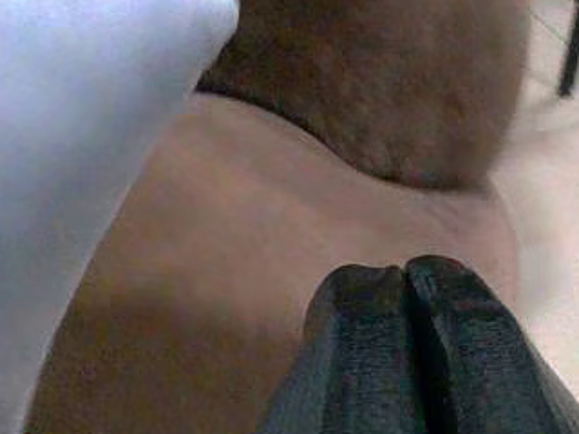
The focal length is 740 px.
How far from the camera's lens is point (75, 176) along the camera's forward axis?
0.237 meters

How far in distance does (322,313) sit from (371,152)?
552 mm

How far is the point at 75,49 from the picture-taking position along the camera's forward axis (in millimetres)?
225

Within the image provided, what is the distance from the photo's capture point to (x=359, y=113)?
0.607 metres

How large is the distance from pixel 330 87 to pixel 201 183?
13.4 centimetres

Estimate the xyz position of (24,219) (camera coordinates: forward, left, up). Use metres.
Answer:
(0.234, 0.082, -0.001)

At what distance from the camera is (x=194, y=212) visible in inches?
23.21

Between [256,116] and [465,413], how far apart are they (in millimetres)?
659

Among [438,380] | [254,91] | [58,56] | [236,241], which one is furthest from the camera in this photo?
[254,91]

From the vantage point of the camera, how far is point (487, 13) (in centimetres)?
53.0

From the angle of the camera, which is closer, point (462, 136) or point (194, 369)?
point (194, 369)

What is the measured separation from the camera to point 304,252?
0.560 m

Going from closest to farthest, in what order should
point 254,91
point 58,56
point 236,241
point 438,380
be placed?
point 438,380, point 58,56, point 236,241, point 254,91

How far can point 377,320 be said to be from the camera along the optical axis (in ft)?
0.237

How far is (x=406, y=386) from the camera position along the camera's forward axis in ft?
0.211

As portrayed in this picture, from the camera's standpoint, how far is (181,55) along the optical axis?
0.788 ft

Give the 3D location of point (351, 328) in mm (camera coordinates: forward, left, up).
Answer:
(71, -6, -11)

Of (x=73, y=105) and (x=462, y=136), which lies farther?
(x=462, y=136)

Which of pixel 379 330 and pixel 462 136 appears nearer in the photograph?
pixel 379 330

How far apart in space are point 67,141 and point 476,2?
384mm

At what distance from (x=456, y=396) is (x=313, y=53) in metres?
0.578

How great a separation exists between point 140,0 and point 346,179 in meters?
0.422

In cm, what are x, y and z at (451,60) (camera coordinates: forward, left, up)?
(54.5, -12.1, 11.7)
